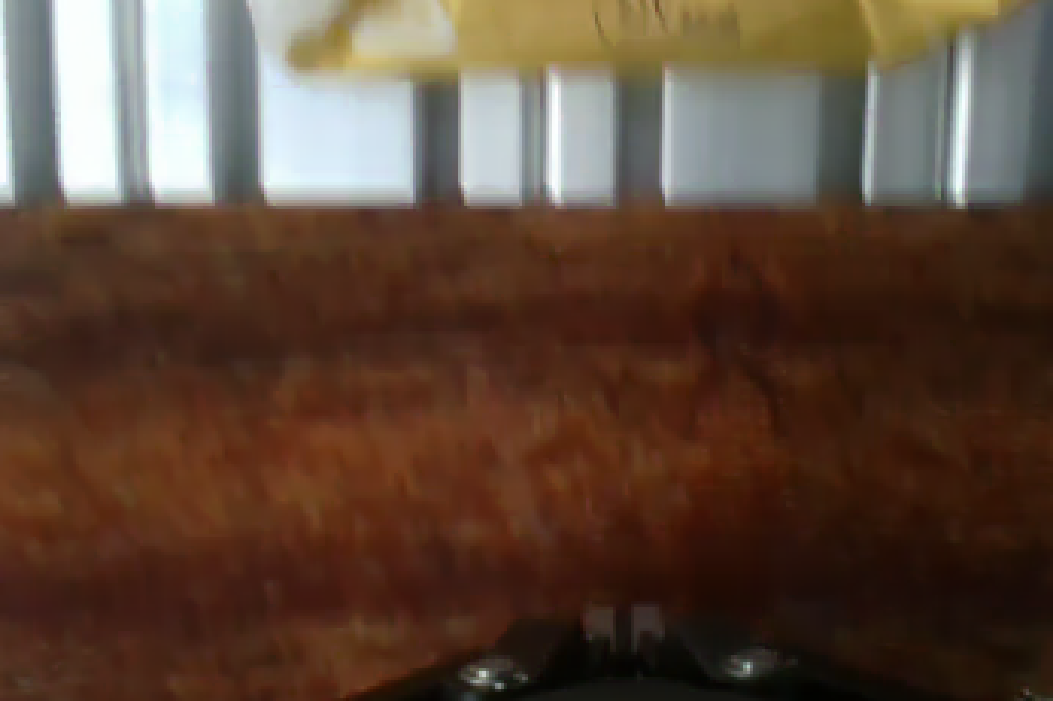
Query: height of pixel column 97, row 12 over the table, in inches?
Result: 0.0
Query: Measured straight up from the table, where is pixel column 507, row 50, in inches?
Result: 1.1
